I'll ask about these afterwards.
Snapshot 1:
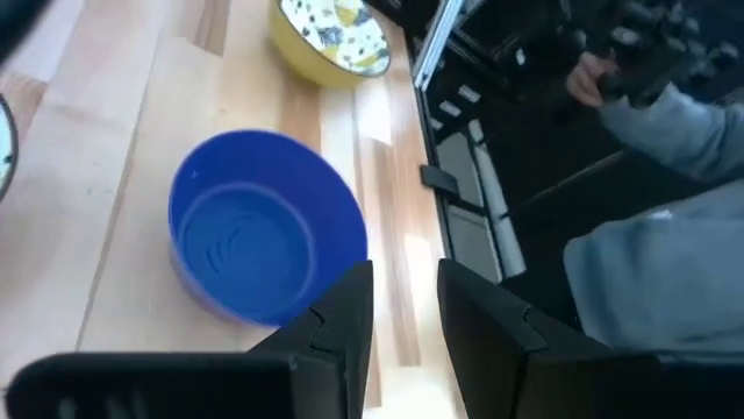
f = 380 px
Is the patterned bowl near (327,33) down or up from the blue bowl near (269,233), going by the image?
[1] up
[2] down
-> 1
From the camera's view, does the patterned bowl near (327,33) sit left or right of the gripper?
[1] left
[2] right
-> 1
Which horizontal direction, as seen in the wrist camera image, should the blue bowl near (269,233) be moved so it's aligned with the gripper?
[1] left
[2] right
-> 2
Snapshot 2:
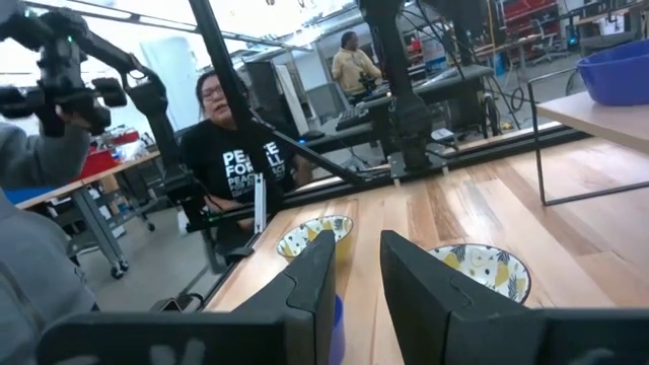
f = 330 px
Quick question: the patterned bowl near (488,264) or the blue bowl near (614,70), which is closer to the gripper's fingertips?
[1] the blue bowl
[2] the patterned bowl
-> 2
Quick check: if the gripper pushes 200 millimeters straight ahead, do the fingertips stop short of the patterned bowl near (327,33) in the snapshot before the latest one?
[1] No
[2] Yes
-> 2
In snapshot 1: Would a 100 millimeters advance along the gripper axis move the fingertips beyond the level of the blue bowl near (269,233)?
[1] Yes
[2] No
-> 2
